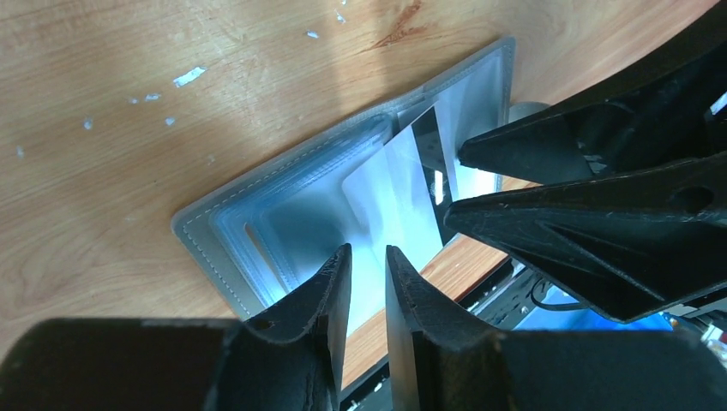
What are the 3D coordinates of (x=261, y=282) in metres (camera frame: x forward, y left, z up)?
(0.138, 0.041, -0.027)

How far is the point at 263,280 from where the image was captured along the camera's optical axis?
0.138 meters

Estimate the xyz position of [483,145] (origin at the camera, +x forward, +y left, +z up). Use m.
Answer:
(0.167, -0.051, 0.028)

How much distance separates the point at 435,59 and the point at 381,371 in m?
0.222

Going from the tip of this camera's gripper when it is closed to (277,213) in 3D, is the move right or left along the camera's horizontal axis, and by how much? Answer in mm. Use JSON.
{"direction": "left", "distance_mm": 31}

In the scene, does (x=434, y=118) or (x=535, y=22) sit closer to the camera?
(x=434, y=118)

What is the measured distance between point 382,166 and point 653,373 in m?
0.121

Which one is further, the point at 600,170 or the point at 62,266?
the point at 600,170

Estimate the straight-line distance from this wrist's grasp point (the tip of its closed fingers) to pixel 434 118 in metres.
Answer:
0.062

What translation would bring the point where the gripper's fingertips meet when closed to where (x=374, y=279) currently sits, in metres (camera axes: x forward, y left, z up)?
(0.027, -0.003, -0.016)

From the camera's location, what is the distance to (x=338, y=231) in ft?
0.483

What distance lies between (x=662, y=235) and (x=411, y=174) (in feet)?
0.299

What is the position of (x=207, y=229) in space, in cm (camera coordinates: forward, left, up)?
(11.9, 5.2, -0.6)

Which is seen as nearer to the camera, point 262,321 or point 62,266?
point 262,321

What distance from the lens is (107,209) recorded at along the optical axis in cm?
10.1

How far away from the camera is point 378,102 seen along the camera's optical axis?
141mm

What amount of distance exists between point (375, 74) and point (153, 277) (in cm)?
10.2

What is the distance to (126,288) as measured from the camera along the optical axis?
0.116 meters

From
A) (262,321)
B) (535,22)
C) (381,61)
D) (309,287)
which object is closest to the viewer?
(262,321)

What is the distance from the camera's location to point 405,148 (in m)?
0.150

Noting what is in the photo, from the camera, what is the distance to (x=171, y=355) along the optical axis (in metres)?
0.032

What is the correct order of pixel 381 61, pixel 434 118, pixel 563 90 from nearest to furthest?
1. pixel 381 61
2. pixel 434 118
3. pixel 563 90

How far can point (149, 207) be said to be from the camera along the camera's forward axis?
4.24 inches

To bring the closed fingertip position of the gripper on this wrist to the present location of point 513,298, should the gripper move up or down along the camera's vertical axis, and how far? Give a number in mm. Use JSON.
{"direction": "down", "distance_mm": 71}

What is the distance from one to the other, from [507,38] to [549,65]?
0.050 m

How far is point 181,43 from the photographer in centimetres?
9.3

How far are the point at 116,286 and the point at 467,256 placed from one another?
204 millimetres
